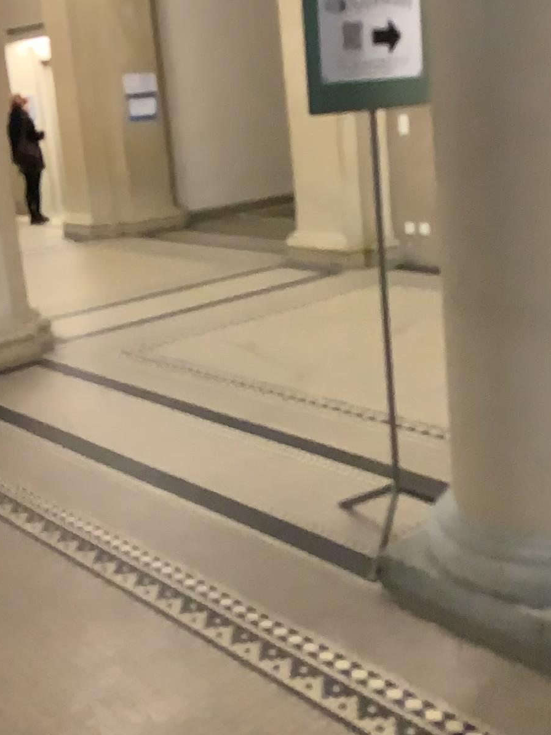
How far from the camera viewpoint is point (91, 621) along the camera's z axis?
9.70 ft

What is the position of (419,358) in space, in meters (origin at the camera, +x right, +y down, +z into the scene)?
(0.73, -0.05, 4.92)

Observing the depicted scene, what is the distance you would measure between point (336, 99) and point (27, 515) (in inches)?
77.4

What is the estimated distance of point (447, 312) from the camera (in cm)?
261

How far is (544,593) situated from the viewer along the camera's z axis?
2.56 metres

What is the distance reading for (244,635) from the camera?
281 centimetres

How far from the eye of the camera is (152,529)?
3.55 metres

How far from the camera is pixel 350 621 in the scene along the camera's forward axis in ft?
9.24

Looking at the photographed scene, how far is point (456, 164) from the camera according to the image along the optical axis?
246cm

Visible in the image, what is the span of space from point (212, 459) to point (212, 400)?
2.42 ft

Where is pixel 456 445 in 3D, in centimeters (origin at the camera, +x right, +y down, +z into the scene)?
(50, 22, 271)

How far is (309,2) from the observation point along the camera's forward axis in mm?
2732

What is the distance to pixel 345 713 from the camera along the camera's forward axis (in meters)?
2.43

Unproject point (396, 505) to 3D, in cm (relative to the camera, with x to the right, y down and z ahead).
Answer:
(43, 48, 347)
